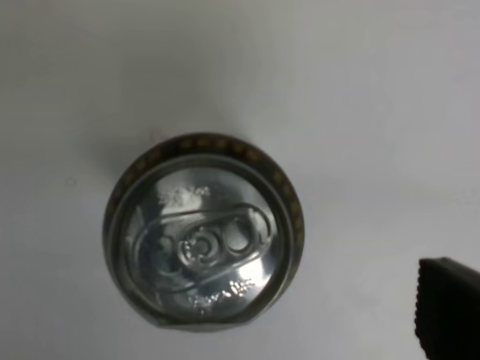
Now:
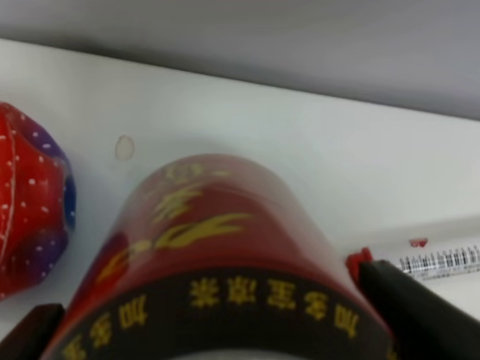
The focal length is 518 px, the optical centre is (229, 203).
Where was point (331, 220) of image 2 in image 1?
out of view
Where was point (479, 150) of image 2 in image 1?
out of view
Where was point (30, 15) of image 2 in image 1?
out of view
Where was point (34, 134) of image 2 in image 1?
out of view
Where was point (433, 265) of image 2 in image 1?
out of view
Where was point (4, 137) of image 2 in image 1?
out of view
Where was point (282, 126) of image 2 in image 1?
out of view
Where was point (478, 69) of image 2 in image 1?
out of view
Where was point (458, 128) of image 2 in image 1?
out of view
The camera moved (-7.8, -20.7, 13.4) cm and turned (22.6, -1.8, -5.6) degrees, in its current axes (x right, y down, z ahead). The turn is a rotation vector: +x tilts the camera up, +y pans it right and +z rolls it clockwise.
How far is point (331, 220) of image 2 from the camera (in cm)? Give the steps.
Match in image 1: out of view, so can't triangulate
Estimated depth ~ 20.8 cm
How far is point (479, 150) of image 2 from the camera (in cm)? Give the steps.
Match in image 1: out of view, so can't triangulate
Estimated depth ~ 21.0 cm
